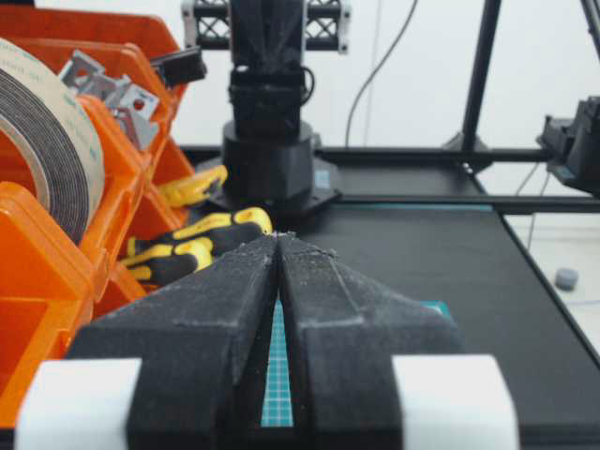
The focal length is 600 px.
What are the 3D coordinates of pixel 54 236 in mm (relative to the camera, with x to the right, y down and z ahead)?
(-91, 6, 230)

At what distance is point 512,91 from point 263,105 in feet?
5.127

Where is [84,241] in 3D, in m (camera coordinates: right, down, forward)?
(-0.092, 0.009, 0.268)

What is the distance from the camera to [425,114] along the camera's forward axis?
2086 mm

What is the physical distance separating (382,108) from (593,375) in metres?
2.031

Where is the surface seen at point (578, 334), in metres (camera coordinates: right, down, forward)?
(0.045, 0.017, 0.092)

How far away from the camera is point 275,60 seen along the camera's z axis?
716 mm

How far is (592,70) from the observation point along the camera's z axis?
2.076 metres

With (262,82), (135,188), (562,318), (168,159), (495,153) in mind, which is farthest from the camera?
(495,153)

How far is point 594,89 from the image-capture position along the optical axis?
6.926ft

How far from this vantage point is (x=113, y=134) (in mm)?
322

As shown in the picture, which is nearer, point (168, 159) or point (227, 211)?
point (168, 159)

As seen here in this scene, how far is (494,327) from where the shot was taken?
105 mm

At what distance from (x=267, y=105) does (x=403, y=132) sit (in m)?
1.417

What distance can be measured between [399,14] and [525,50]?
45.4cm

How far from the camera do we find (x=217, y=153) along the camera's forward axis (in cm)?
104.2

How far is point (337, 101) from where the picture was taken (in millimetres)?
2043

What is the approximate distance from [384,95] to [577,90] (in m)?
0.701

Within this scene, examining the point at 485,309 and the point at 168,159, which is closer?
the point at 485,309

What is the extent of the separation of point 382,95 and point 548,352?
201.6 cm

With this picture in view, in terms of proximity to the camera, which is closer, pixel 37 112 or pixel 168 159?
pixel 37 112

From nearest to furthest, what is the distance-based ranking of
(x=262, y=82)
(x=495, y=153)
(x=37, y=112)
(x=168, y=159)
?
(x=37, y=112), (x=168, y=159), (x=262, y=82), (x=495, y=153)

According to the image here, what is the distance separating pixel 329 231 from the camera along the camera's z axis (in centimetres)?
80.4
